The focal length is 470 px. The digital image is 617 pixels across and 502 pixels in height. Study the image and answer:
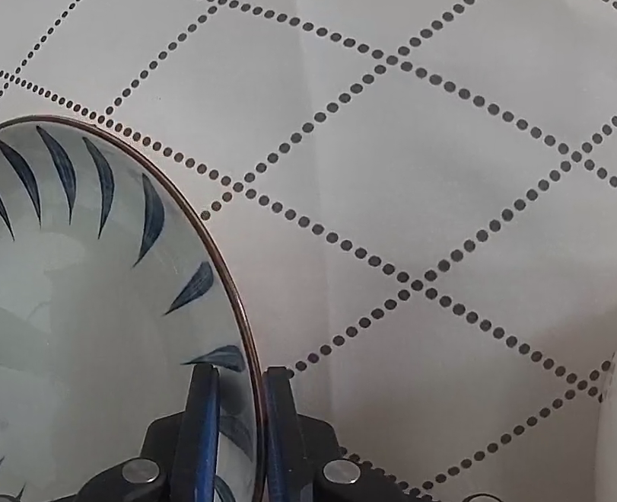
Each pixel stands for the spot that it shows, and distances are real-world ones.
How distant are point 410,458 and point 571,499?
6.1 cm

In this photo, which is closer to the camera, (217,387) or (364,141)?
(217,387)

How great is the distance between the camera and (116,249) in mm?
142

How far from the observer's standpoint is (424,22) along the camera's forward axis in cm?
13.0

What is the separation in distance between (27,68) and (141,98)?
0.07m

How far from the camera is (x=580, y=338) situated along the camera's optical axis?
0.12 m

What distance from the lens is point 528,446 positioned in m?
0.13

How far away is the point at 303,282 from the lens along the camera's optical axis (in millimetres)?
142

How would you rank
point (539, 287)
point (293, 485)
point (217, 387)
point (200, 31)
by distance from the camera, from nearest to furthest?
point (293, 485), point (217, 387), point (539, 287), point (200, 31)

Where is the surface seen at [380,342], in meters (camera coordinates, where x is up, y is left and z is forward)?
(-0.027, -0.022, 0.138)

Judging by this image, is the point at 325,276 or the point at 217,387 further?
the point at 325,276

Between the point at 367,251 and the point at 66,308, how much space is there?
106 millimetres

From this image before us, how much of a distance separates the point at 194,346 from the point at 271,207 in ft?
0.16

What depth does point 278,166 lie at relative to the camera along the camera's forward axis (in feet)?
0.47

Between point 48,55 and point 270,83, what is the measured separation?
0.339ft

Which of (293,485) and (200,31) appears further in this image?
(200,31)

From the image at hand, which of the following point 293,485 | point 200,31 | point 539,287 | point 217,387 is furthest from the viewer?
point 200,31

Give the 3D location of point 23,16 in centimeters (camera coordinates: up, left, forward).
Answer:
(11.1, 12.7, 16.8)

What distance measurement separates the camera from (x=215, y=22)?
0.478 feet

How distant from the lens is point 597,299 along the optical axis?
122 millimetres

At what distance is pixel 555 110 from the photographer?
12.3 centimetres

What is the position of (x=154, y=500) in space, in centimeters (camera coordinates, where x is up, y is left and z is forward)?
(-4.2, 2.5, 6.8)

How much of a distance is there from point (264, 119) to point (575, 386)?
0.13 metres
